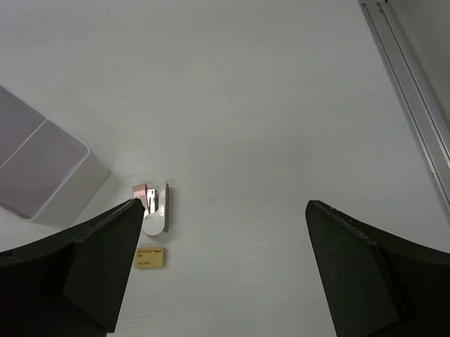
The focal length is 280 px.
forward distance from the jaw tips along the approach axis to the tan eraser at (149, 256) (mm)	45
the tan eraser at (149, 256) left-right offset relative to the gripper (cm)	left: 8.2
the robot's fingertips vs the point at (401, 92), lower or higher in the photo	lower
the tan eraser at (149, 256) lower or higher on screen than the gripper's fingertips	lower
